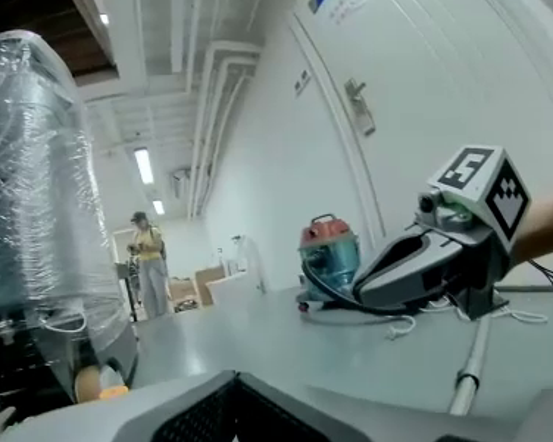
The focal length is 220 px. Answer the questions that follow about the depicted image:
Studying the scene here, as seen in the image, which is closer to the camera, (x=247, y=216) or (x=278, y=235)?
(x=278, y=235)

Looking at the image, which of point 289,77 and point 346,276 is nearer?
point 346,276

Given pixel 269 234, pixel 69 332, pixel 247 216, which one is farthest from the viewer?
pixel 247 216

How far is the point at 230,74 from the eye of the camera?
7.440ft

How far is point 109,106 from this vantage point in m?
2.063

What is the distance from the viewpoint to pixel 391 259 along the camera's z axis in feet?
0.783

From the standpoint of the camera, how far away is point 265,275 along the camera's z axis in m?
2.974

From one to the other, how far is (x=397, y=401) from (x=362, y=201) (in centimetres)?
112.7

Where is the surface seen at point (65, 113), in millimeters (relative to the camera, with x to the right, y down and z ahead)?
(-567, -343, 446)

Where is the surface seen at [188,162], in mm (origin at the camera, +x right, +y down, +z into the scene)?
(-1768, -1275, 4406)

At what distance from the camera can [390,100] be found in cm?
104.4

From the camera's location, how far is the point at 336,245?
3.520 feet

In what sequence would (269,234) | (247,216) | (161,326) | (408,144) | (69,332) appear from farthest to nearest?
(247,216), (269,234), (161,326), (408,144), (69,332)

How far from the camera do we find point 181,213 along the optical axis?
480.0 centimetres

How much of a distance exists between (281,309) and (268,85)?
1995 mm

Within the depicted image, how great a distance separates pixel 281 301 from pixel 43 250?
145.5 centimetres

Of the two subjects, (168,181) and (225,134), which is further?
(168,181)

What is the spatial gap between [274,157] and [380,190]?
4.167 feet

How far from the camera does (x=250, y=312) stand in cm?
140.1

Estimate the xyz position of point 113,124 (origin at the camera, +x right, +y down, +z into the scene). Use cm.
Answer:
(-202.9, -137.7, 239.4)

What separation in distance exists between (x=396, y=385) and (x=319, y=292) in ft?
2.438

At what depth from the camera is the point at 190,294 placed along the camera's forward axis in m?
4.468

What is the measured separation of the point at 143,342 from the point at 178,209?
419.4 centimetres
